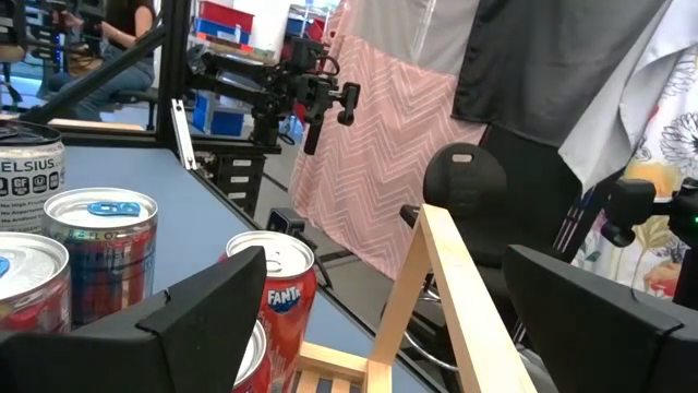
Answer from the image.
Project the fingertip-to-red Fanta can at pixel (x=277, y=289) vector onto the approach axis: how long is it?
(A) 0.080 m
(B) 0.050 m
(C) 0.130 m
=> A
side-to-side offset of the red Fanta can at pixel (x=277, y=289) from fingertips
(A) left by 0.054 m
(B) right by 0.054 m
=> A
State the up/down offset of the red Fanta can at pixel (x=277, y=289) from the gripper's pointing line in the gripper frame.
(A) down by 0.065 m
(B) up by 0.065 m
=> A
